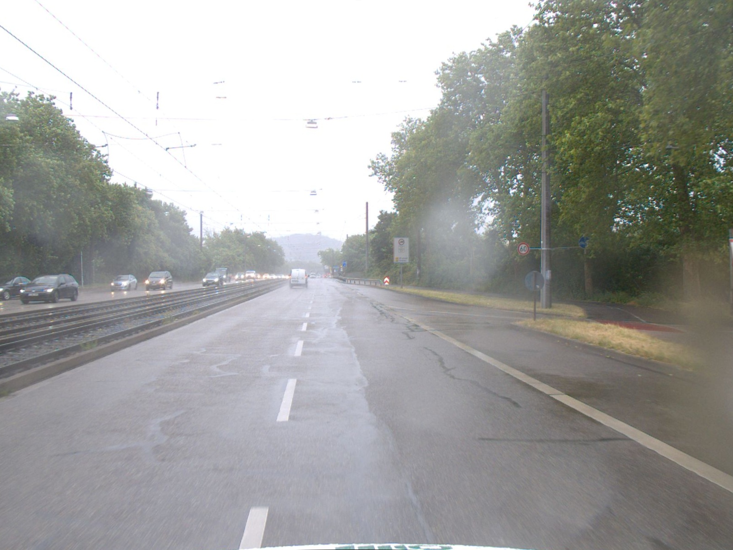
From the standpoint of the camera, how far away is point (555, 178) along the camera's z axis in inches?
1618

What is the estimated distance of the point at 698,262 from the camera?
124 ft

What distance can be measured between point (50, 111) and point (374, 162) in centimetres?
3248

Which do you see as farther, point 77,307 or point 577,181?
point 577,181

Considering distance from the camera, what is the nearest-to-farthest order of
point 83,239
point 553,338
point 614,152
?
point 553,338, point 614,152, point 83,239

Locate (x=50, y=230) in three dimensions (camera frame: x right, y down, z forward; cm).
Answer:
(-2955, -395, 6877)

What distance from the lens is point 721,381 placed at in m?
10.5

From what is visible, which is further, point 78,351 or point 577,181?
point 577,181

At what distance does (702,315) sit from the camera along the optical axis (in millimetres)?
28205

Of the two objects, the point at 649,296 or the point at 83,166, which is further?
the point at 83,166

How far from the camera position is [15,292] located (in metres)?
46.1

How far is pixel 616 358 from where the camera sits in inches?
529

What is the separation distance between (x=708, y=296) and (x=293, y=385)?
28566 mm

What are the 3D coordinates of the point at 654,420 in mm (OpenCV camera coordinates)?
(3040, 1457, 7868)

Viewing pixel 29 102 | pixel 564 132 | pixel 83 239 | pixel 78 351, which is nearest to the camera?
pixel 78 351

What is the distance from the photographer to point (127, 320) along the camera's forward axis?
940 inches

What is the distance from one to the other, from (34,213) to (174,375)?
5403 centimetres

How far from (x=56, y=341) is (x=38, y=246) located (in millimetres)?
56584

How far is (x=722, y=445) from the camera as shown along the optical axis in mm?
6751

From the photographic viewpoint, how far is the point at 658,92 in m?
16.9

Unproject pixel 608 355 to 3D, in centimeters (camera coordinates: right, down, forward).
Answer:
(455, 144, 1399)

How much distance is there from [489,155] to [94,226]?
153 ft

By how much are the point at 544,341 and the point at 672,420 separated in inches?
359
